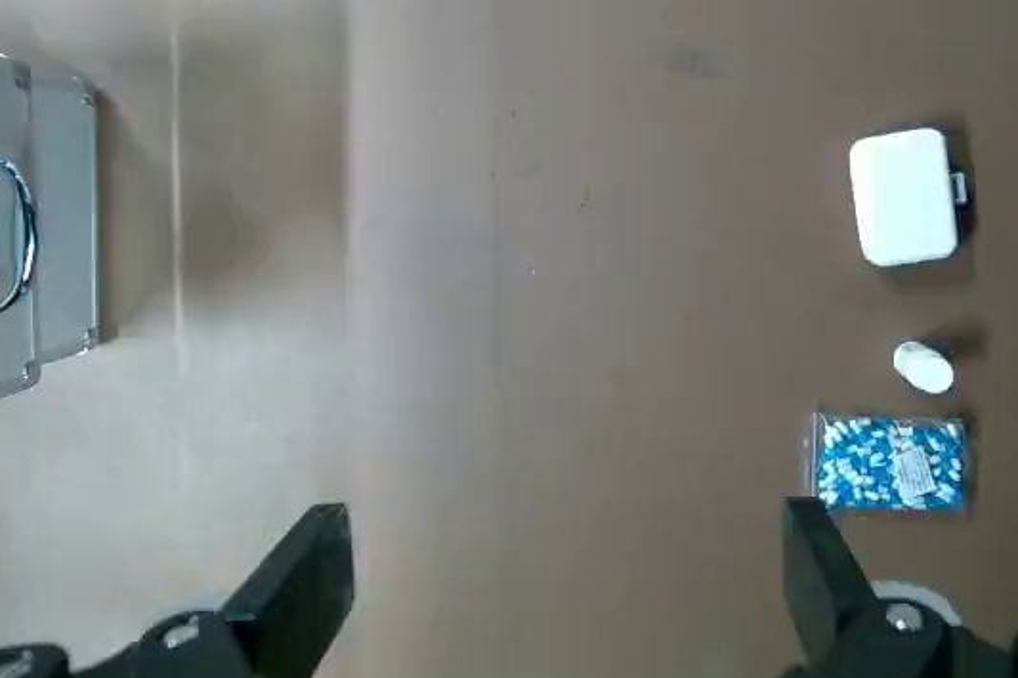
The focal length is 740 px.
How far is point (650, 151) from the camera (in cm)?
64.7
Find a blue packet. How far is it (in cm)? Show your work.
Location: (871, 463)
Opposite edges: (812, 461), (967, 464)
Span in pixels = √((967 - 812)² + (464 - 461)²) = 155 px
True span ≈ 13.4 cm
Distance = focal length × true span / span in pixels = 740 × 13.4 / 155 = 64.0 cm
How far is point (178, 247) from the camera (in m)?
0.678
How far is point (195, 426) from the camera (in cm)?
69.1
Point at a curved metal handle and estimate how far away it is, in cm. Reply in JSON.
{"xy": [27, 239], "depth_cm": 56.1}
